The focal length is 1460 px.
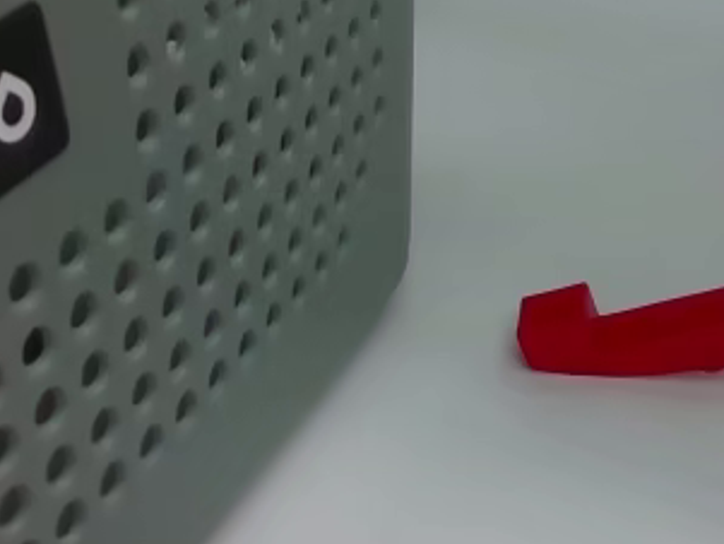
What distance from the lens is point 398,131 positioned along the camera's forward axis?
311mm

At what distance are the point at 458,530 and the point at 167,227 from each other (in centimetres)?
8.6

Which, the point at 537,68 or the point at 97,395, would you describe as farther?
the point at 537,68

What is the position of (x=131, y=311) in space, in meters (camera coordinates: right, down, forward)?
(-0.035, 0.006, 0.227)

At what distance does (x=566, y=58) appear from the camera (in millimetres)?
472

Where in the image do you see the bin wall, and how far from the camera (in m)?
(37, 256), 0.204 m

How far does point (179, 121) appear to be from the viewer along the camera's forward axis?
0.753ft

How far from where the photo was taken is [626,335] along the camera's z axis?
31.4 centimetres

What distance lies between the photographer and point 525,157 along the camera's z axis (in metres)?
0.411

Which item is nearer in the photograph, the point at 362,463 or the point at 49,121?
the point at 49,121

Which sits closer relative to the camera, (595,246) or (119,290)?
(119,290)

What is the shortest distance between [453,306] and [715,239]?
73mm

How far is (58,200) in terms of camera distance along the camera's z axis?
206mm

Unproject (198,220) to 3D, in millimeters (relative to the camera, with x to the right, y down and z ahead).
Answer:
(-27, -8, 242)

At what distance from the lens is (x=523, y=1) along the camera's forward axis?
519 millimetres

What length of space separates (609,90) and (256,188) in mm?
220

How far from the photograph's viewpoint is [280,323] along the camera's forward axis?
0.274 meters

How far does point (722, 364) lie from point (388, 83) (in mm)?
94
